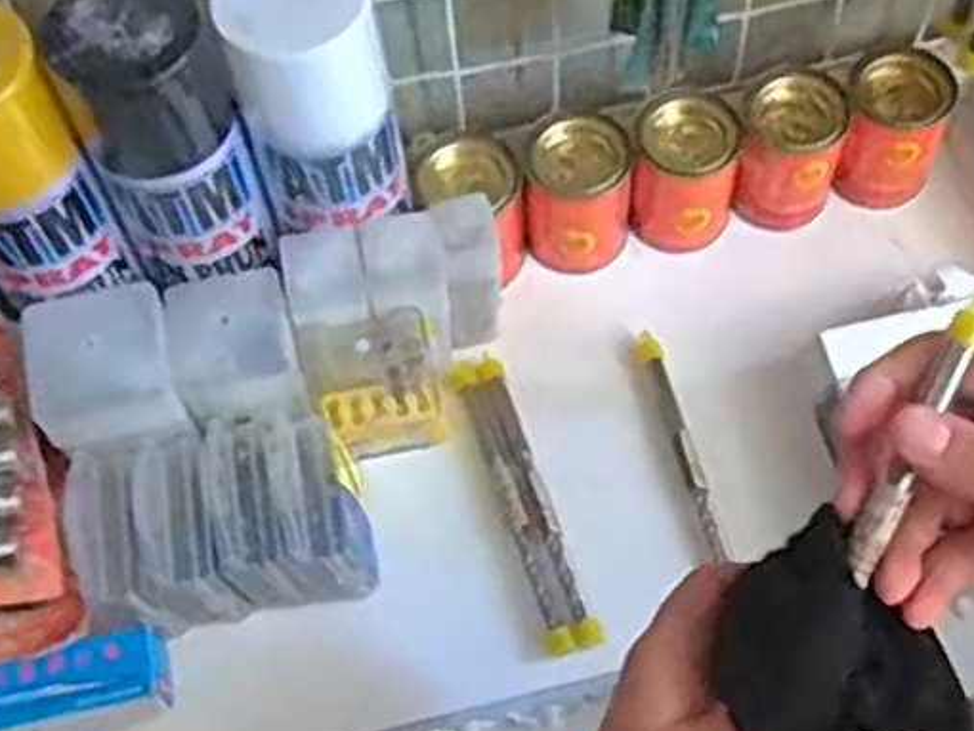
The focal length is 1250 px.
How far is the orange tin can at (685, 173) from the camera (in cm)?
64.9
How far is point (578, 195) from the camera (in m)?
0.623
